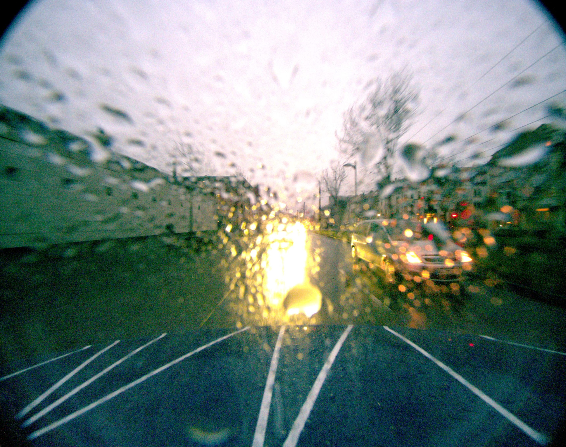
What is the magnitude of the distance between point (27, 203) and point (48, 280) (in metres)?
7.27

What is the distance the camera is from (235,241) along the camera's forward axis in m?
17.1

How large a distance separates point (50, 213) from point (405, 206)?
7409 cm

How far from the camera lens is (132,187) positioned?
1569 cm

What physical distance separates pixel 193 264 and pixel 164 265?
1.04 m

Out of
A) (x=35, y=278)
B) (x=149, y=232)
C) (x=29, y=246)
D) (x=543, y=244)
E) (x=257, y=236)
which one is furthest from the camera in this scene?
(x=257, y=236)

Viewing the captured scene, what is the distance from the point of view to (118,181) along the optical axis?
47.4ft

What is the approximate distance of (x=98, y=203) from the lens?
1292 centimetres

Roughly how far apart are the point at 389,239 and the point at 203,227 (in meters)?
27.1

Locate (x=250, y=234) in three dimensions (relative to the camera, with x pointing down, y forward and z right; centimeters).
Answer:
(112, 2514, -429)

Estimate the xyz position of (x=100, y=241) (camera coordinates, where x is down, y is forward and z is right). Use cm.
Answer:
(105, 1300, -1202)

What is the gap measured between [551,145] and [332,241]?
36.7 metres

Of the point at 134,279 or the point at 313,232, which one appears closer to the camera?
the point at 134,279

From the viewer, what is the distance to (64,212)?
36.0ft

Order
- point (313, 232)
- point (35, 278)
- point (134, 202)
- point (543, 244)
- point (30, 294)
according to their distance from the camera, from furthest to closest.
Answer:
point (313, 232)
point (134, 202)
point (543, 244)
point (35, 278)
point (30, 294)

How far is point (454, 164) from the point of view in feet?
72.9

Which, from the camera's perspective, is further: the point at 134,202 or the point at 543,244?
the point at 134,202

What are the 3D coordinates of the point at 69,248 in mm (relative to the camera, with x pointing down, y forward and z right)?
(1300, 11144, -12053)

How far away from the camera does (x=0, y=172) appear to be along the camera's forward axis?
27.9ft

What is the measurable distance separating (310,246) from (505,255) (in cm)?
942

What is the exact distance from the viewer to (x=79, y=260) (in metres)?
8.09

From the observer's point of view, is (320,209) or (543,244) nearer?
(543,244)

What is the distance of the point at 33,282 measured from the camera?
5.28 m
